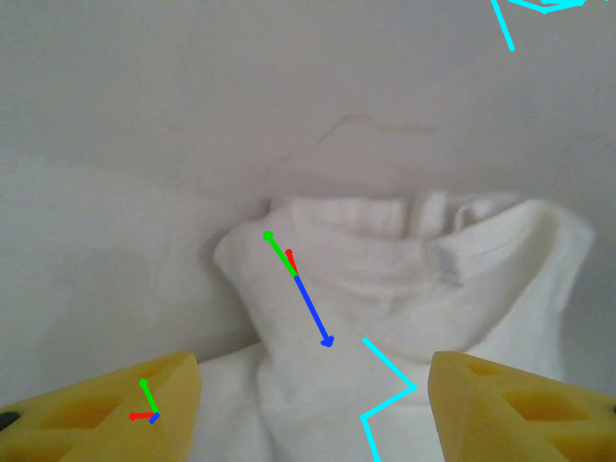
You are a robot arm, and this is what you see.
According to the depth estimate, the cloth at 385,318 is nineteen centimetres from the camera.
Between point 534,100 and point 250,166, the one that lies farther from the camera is point 534,100.
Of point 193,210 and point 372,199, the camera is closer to point 193,210.
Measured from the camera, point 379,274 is twenty centimetres away.
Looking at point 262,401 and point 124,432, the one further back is point 262,401.
